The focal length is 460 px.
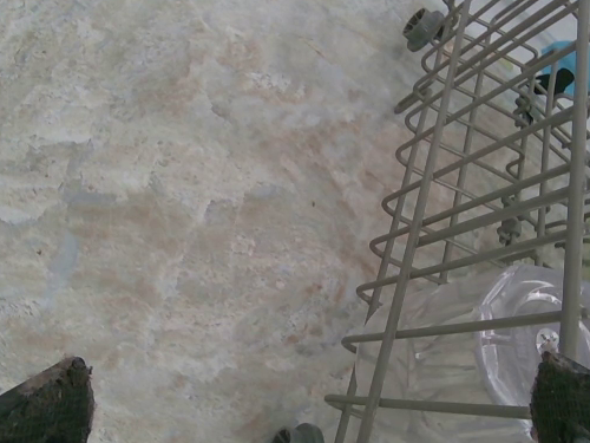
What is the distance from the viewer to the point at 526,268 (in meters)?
0.176

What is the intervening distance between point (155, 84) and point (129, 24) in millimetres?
40

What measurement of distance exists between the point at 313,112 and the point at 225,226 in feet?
0.359

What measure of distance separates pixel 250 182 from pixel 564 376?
0.216 m

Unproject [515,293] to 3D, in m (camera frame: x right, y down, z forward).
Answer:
(0.083, 0.027, 0.170)

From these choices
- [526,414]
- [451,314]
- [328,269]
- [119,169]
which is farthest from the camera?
[328,269]

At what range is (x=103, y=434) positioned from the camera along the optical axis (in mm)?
203

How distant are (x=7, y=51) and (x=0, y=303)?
12.5 centimetres

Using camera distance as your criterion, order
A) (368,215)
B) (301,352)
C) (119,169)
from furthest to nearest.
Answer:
(368,215), (301,352), (119,169)

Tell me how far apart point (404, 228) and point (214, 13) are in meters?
0.194

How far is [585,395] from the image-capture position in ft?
0.251

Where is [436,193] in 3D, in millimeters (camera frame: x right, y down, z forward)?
(110, -22, 357)

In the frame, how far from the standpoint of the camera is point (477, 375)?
16.4 cm

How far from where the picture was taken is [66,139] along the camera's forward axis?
0.233m

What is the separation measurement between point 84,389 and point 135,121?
188 millimetres

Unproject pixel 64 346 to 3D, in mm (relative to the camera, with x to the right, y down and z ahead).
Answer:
(-102, 55, 206)

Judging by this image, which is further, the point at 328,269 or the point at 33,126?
the point at 328,269

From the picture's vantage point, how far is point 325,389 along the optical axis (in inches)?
10.33

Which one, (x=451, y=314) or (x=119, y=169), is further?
(x=119, y=169)

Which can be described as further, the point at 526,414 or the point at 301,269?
the point at 301,269

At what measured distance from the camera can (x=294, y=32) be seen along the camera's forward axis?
0.334 meters

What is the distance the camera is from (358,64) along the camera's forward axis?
0.358 m

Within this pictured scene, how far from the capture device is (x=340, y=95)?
1.109 feet
